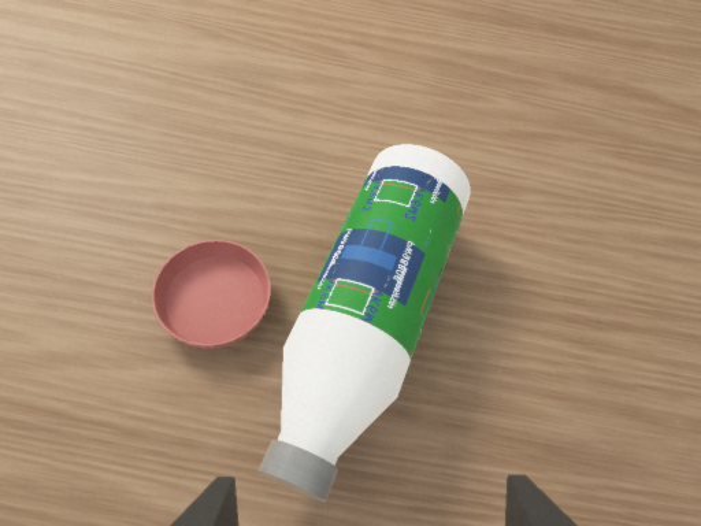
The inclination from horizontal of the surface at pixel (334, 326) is 18°.
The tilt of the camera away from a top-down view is 28°.
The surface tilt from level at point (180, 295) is 0°.
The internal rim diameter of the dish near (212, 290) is 5.5 cm.
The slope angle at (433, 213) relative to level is 27°.
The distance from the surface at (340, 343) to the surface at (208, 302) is 9.0 cm.
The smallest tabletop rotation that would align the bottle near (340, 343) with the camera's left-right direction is 68°.
